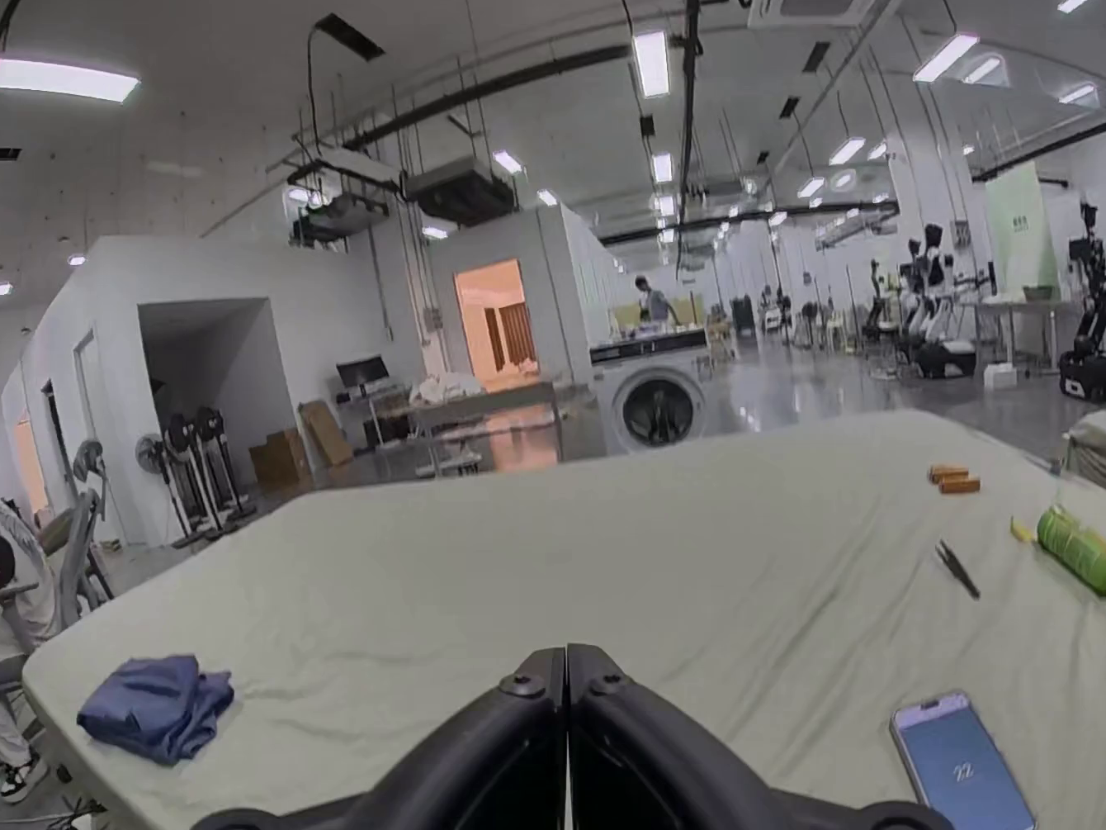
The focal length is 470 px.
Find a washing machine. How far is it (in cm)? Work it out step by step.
Position in the image: (651, 396)
Endpoints: (596, 396), (704, 386)
Span in pixels = sqrt((704 - 596)^2 + (396 - 386)^2) = 108 px
Real span ≈ 53.3 cm
Distance = focal length * real span / span in pixels = 470 * 53.3 / 108 = 232.0 cm
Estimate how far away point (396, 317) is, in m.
6.814
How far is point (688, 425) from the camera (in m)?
2.323
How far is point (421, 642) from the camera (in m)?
0.552
